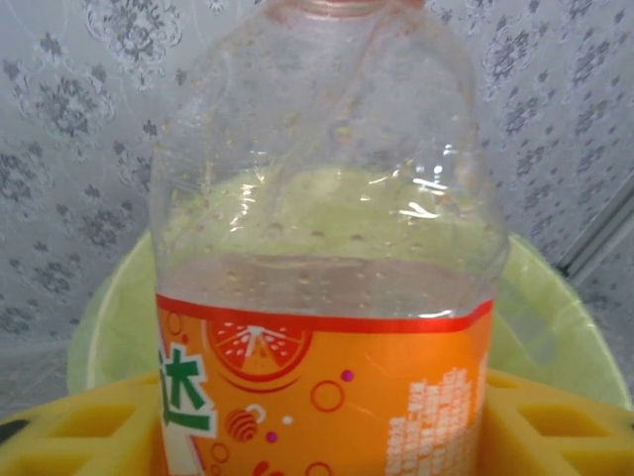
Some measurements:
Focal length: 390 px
What do the fingertips have to move, sideways, up/down and forward/back, to reach the orange-slice logo near (260, 346)? Roughly is fine.
The fingertips need to go 0.01 m to the left, 0.03 m up and 0.03 m back.
